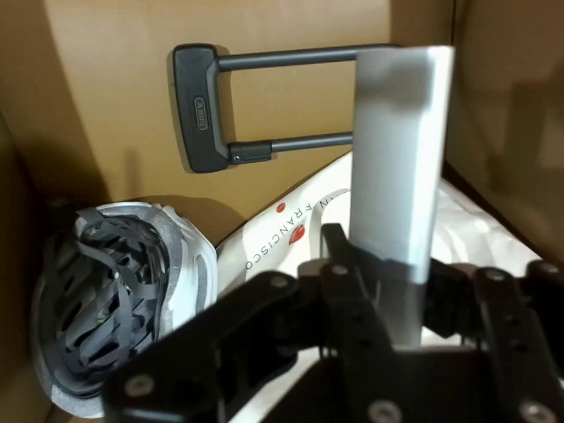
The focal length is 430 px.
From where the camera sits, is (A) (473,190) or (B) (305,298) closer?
(B) (305,298)

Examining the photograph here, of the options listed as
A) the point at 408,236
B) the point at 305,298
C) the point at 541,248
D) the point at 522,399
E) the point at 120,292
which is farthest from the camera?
the point at 120,292

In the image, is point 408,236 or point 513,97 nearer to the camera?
point 408,236

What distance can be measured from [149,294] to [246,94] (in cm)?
25.1

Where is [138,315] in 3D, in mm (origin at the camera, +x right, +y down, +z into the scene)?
(-167, 121, 501)

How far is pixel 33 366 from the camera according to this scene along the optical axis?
512 mm

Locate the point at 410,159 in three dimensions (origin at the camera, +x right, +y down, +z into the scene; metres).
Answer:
(0.038, -0.015, 0.127)

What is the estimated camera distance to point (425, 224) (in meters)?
0.133

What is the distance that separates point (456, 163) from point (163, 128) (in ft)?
1.197

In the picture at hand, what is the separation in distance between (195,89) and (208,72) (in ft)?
0.072

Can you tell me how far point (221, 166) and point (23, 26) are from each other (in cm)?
25.1

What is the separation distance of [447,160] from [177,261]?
0.374 meters

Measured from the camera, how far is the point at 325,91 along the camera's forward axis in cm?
50.3

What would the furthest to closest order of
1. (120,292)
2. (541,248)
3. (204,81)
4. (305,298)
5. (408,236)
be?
1. (120,292)
2. (204,81)
3. (541,248)
4. (408,236)
5. (305,298)

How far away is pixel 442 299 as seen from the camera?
112 millimetres

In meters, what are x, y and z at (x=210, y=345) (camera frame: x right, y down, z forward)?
(-0.016, 0.030, 0.095)

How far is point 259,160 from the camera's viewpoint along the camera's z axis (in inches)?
20.14

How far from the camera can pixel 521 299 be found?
0.105 meters

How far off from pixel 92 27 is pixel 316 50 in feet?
0.786

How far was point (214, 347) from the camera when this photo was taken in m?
0.096

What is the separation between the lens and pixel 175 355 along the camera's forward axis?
0.300ft

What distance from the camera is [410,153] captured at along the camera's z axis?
127 millimetres

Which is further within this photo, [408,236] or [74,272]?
[74,272]
